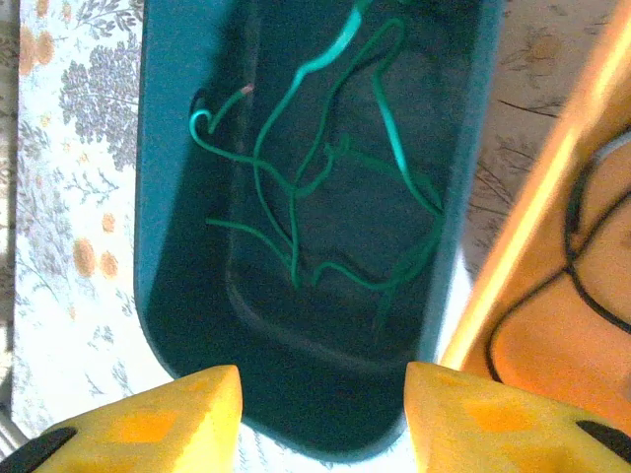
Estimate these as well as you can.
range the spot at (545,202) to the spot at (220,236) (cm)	19
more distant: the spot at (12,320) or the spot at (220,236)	spot at (12,320)
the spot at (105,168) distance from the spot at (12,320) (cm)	36
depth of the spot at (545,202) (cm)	11
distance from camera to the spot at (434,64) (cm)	18
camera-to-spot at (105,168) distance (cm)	33
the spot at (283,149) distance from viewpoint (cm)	23
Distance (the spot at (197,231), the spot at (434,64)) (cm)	16
